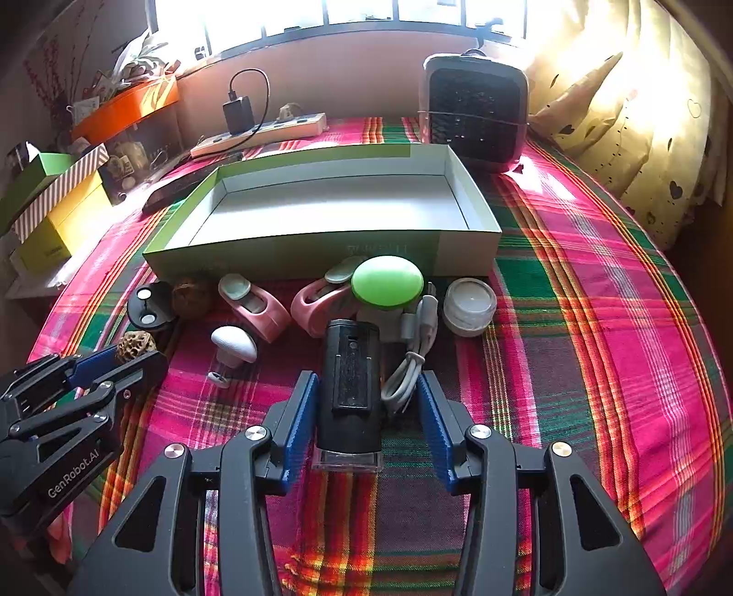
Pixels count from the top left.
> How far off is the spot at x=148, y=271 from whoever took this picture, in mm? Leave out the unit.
201
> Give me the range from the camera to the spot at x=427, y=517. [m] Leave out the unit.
0.088
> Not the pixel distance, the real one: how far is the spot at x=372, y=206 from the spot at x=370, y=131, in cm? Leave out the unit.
25.3
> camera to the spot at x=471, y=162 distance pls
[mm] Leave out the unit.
255
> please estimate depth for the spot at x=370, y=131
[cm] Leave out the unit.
38.1
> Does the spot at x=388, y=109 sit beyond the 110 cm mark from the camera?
no
